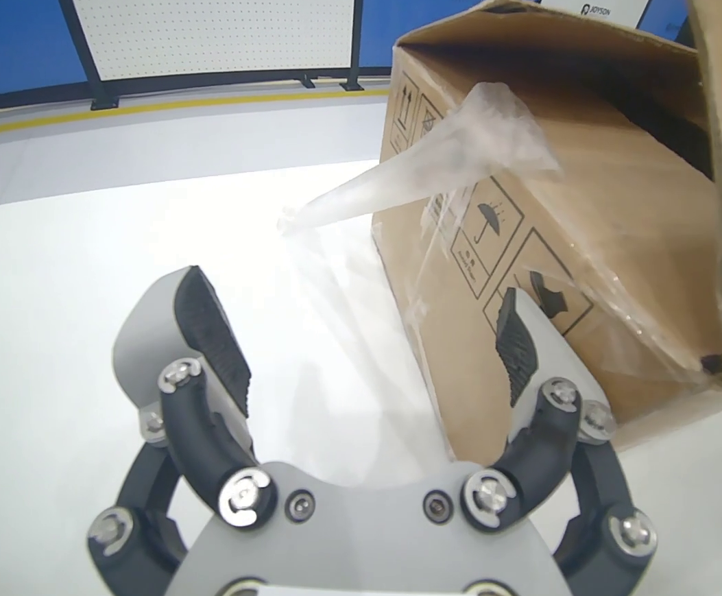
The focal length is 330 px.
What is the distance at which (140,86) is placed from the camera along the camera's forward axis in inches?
67.97

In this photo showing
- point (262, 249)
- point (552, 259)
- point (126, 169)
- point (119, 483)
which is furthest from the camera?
point (126, 169)

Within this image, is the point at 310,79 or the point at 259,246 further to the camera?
the point at 310,79

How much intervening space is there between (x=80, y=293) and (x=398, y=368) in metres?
0.255

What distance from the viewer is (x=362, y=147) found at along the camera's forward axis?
172.9cm

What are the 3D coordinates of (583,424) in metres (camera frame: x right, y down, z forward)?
(0.054, 0.031, 0.078)

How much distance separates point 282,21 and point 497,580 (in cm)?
246.5

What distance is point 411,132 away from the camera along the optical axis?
18.8 cm

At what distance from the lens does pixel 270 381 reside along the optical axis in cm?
22.5

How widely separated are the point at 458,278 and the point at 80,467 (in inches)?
9.25

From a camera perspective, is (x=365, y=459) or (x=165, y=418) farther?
(x=365, y=459)

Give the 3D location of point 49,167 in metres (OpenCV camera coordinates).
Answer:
(-1.358, -0.561, 1.339)

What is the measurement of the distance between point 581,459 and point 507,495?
0.033 m

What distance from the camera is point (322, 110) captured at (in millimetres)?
1948

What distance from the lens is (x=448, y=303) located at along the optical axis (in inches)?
7.13

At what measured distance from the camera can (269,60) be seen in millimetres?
1915

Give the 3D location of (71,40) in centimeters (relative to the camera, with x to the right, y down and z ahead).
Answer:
(-144.3, -126.9, 144.4)

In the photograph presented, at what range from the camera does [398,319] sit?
265mm

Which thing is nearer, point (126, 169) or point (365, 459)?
point (365, 459)

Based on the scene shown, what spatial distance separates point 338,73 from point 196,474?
8.567 feet

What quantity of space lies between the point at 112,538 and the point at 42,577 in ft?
0.534

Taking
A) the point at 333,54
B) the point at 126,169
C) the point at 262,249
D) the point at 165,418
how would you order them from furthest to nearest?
the point at 333,54
the point at 126,169
the point at 262,249
the point at 165,418

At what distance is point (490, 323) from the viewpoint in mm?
143
